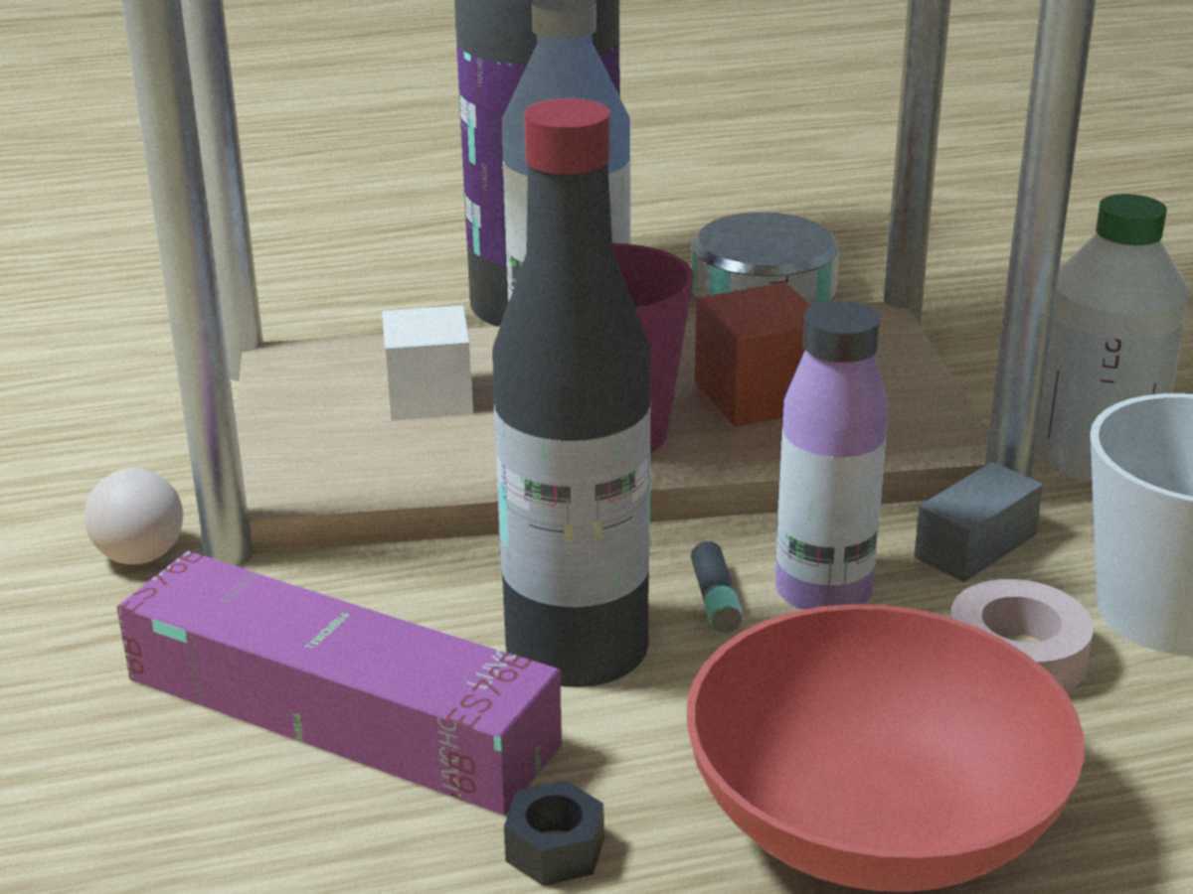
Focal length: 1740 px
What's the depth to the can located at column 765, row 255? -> 38.6 in
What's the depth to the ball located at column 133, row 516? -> 29.8 in
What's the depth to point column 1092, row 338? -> 31.5 in
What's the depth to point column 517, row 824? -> 24.0 in
